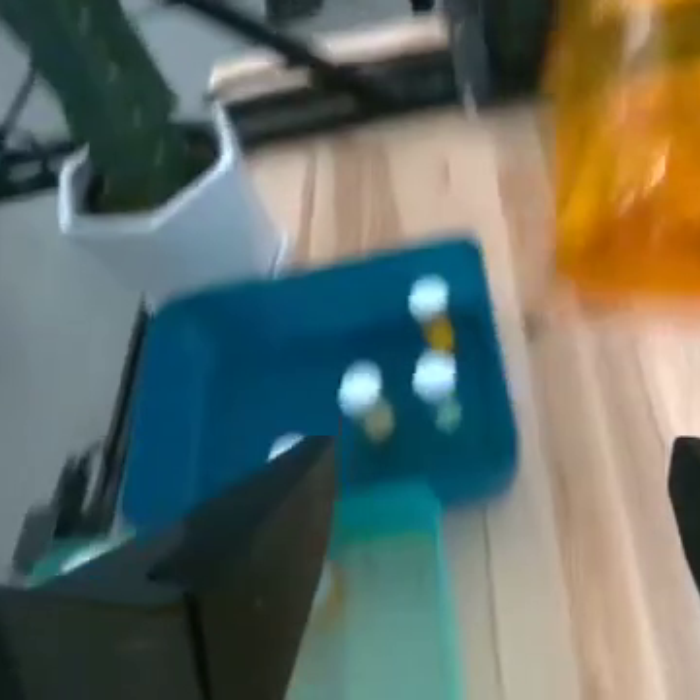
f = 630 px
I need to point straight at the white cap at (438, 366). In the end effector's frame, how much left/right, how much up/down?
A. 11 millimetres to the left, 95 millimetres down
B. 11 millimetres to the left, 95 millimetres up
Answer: A
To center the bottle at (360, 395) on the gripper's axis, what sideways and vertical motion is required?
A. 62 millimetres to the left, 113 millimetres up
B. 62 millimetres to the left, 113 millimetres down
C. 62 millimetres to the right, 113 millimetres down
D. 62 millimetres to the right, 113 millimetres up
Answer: B
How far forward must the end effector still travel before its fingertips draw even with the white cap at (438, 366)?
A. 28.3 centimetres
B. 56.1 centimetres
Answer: A
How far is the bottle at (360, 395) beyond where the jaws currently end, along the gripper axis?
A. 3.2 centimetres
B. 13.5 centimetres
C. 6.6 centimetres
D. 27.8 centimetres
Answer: D
